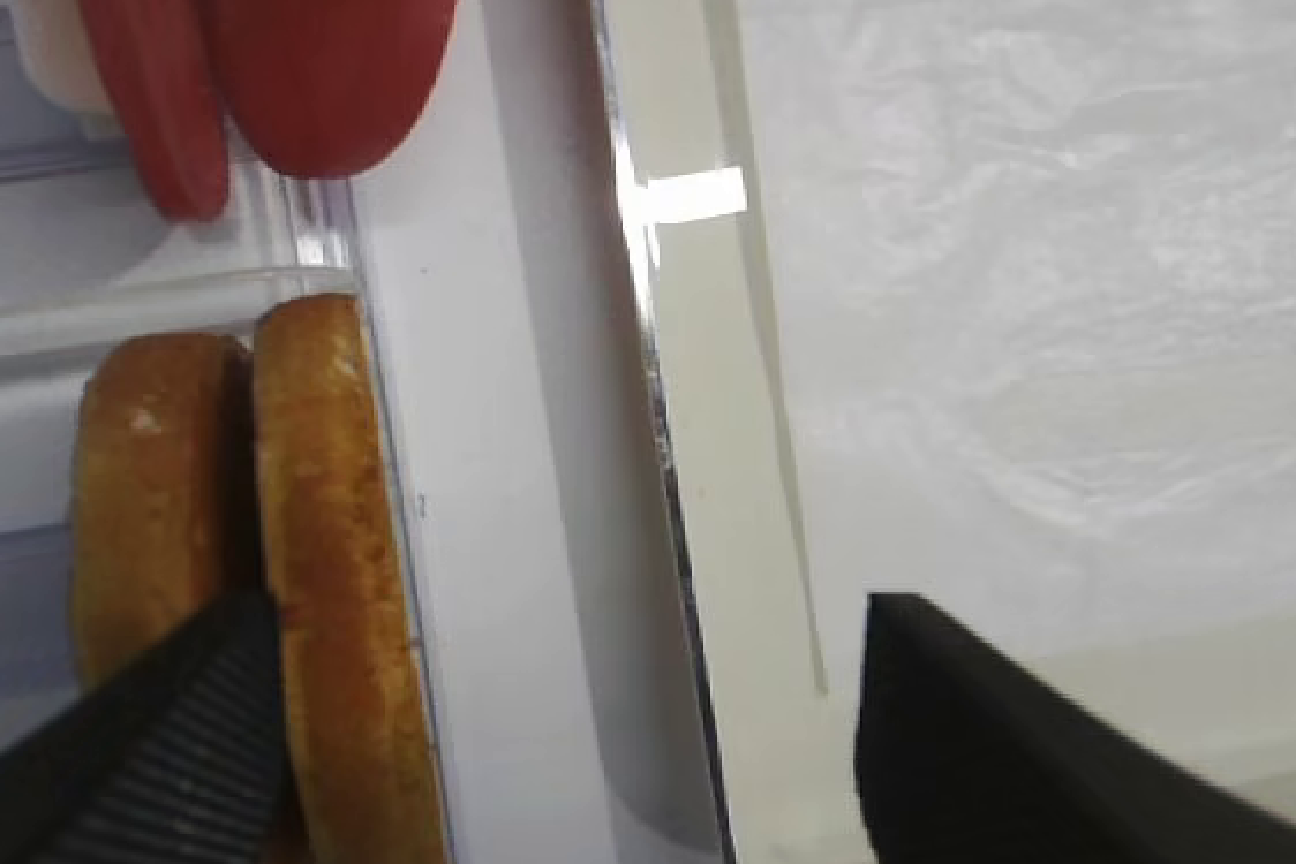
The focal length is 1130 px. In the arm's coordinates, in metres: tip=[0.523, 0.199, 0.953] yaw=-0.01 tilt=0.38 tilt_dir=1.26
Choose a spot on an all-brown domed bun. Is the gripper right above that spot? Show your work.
All-brown domed bun: pixel (353, 701)
Spot straight below the gripper: (500, 532)
Error right in the image ≈ -0.026 m
Error up in the image ≈ -0.010 m
Image right, in the arm's axes = (cos(yaw), sin(yaw)) = (cos(-0.01), sin(-0.01)) = (1.000, -0.010)
Image up, in the arm's axes = (-sin(yaw), cos(yaw)) = (0.010, 1.000)
Move = error right * image right + error up * image up = -0.026 * (1.000, -0.010) + (-0.010) * (0.010, 1.000) = (-0.026, -0.010) m
Target = tip + move = (0.523, 0.199) + (-0.026, -0.010) = (0.497, 0.189) m
Length of the move = sqrt((-0.026)^2 + (-0.010)^2) = 0.028 m
Lined up (within 0.02 m)? 0.028 >= 0.02, so no
